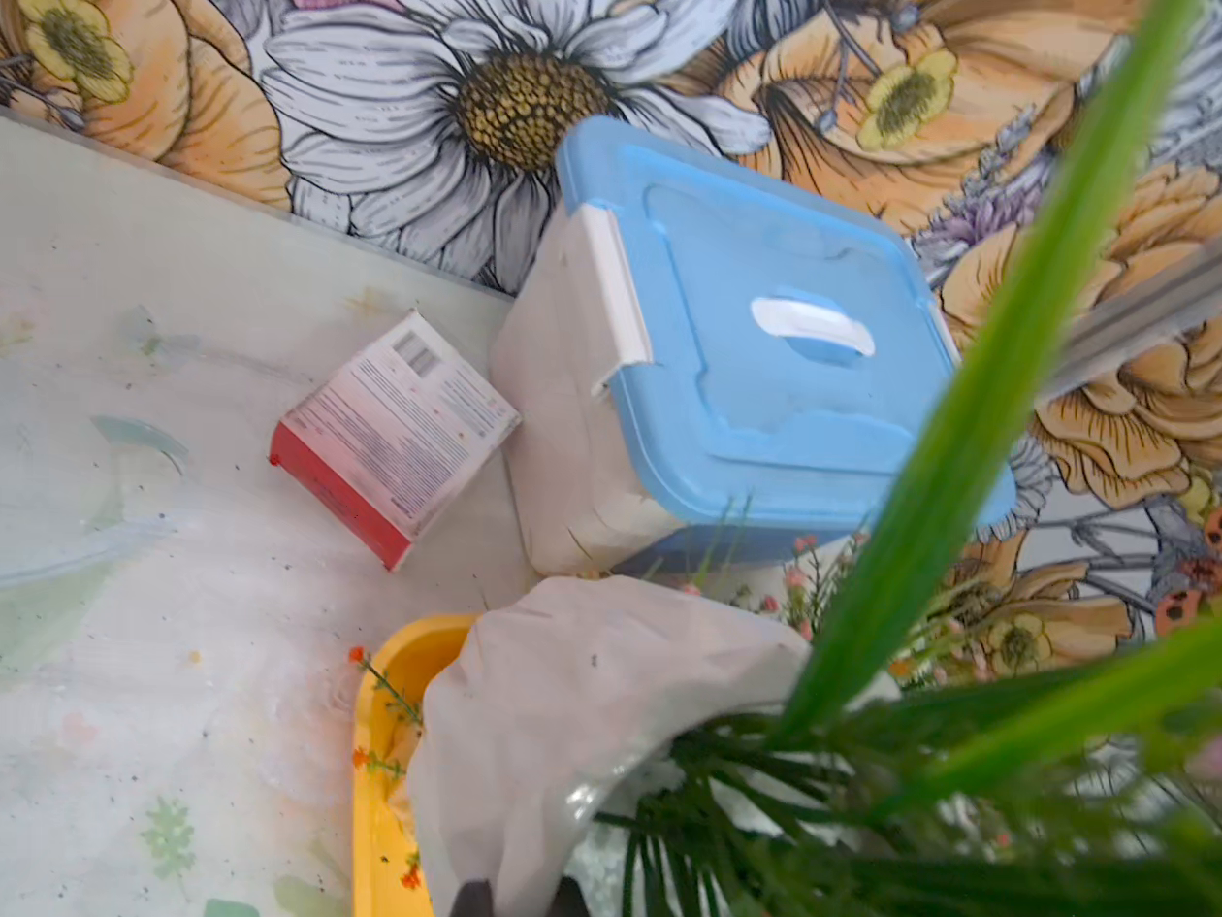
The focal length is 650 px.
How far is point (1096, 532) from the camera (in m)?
0.617
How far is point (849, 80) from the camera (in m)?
0.434
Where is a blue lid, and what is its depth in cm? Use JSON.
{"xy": [781, 403], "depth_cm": 36.9}
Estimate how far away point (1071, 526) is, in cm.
63.6
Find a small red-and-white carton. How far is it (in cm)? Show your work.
Position in the image: (405, 422)
Edge pixels: (327, 506), (462, 359)
Apparent size = sqrt((462 - 327)^2 + (506 - 359)^2) = 200 px
Physical size: about 13.3 cm
Distance from the camera = focal length * physical size / apparent size = 650 * 13.3 / 200 = 43.2 cm
